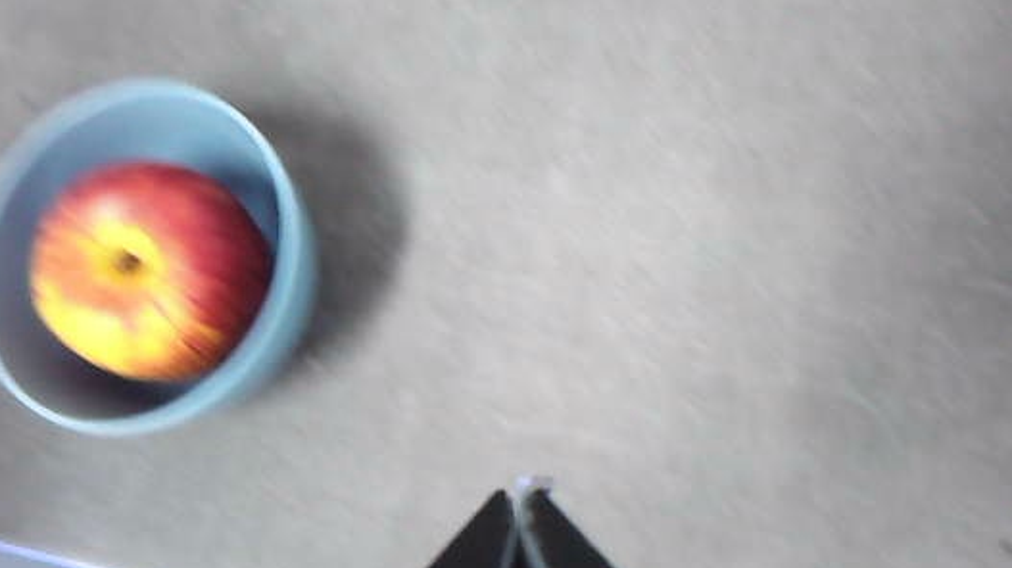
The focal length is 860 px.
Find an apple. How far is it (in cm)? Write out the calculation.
Pixel: (150, 261)
Opposite edges: (99, 364), (195, 174)
Span in the image = √((195 − 99)² + (364 − 174)²) = 213 px
Real span ≈ 7.2 cm
Depth = focal length × real span / span in the image = 860 × 7.2 / 213 = 29.1 cm
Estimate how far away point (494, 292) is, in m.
0.328
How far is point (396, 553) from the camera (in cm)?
31.5
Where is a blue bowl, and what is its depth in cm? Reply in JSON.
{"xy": [137, 118], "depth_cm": 32.1}
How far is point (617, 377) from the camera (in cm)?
31.1
